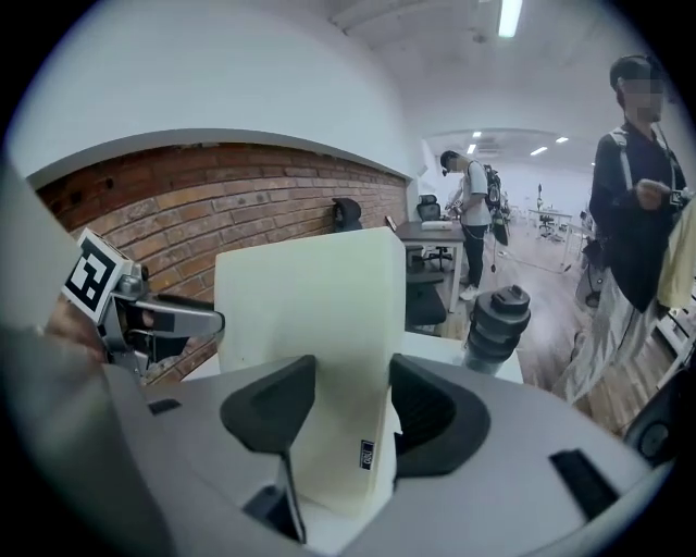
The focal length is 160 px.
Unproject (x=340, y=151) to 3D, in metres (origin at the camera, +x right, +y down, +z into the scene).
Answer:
(-0.057, -0.738, 0.833)

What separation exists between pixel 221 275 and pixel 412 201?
9.192 ft

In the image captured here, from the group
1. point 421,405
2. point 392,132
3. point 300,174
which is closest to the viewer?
point 421,405

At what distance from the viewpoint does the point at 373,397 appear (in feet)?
0.314

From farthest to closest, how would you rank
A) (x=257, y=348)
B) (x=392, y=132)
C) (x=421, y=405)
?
(x=392, y=132)
(x=257, y=348)
(x=421, y=405)

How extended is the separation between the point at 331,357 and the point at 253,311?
79 millimetres

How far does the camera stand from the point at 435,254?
264.7cm

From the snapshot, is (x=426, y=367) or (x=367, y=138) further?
(x=367, y=138)

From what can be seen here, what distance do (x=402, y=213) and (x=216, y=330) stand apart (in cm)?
253.0

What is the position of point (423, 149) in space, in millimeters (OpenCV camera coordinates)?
(1143, -1993, 2074)

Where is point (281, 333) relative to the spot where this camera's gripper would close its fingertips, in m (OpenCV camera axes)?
(-0.046, -0.010, 0.010)

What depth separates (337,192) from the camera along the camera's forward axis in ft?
3.358

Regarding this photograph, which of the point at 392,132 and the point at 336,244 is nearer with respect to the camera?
the point at 336,244

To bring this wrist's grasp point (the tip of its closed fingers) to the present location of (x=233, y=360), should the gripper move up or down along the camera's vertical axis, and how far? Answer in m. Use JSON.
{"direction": "down", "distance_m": 0.037}

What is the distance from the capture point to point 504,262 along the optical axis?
2171mm

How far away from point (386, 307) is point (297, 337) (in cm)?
6.6

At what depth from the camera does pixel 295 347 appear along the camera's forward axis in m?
0.112

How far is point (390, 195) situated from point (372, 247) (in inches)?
80.79

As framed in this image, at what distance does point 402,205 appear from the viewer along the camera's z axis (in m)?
2.271

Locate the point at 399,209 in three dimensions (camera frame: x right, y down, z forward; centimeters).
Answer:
(68.2, -93.6, 214.1)

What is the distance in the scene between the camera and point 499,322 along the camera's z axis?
0.570ft

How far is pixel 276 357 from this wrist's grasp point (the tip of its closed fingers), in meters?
0.056

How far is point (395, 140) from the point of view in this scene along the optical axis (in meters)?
1.542

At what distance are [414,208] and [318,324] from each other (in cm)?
280.8

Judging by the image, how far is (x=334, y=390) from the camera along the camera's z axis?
0.335 ft

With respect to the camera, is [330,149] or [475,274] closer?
[330,149]

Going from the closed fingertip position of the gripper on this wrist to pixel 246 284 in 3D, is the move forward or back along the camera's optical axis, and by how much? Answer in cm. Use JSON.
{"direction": "forward", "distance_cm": 2.6}
